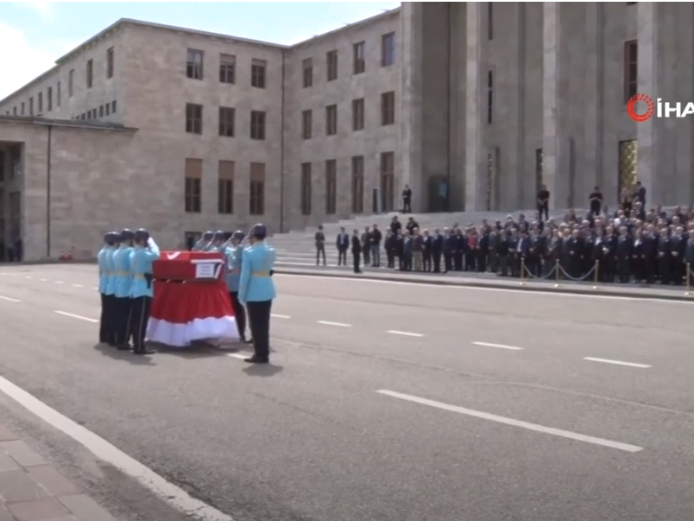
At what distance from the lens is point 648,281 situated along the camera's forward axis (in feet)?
80.2

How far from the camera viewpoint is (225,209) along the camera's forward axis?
57.0m

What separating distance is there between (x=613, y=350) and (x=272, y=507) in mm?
8006

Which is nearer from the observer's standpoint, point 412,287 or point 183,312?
point 183,312

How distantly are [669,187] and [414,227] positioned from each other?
1051 centimetres

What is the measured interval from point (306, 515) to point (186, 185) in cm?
5129

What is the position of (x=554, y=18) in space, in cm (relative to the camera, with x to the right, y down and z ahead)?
(910, -1060, 3787)

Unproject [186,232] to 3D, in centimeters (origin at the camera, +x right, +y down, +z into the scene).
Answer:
(-1032, -178, 5483)

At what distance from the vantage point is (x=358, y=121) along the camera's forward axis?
53370 millimetres

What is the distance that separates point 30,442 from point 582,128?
35075mm

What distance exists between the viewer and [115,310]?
1275 cm

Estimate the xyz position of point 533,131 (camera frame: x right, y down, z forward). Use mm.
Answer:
(9006, -6235, 41809)

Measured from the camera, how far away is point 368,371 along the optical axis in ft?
34.5

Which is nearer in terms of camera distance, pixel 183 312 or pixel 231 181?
pixel 183 312

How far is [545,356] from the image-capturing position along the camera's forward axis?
11.7 meters

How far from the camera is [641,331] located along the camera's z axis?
48.0 feet

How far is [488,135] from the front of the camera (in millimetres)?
43620

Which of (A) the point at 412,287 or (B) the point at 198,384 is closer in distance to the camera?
(B) the point at 198,384

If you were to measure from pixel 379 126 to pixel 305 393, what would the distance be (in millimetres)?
43386

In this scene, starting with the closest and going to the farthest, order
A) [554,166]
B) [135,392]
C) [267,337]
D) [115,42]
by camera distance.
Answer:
[135,392] → [267,337] → [554,166] → [115,42]

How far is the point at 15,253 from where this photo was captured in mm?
49445

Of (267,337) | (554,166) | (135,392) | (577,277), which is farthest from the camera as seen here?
(554,166)

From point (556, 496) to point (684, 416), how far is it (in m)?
2.83
